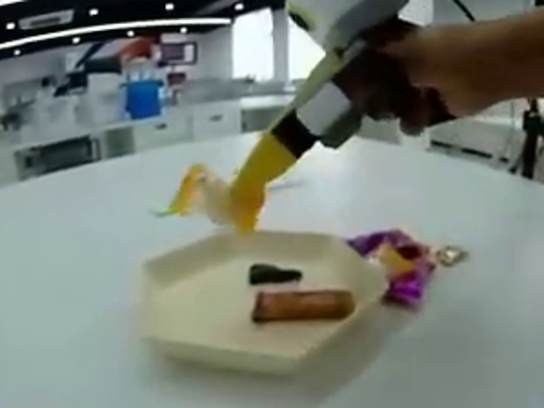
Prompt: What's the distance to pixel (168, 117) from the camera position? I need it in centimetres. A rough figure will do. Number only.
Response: 251

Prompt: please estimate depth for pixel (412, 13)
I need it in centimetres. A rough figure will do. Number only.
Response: 381

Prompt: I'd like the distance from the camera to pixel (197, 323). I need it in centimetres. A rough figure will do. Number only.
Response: 31

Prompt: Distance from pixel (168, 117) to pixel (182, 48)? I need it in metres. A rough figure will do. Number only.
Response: 3.36

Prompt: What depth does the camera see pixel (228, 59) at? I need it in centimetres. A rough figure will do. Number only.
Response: 631

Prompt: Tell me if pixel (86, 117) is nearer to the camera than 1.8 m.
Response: no

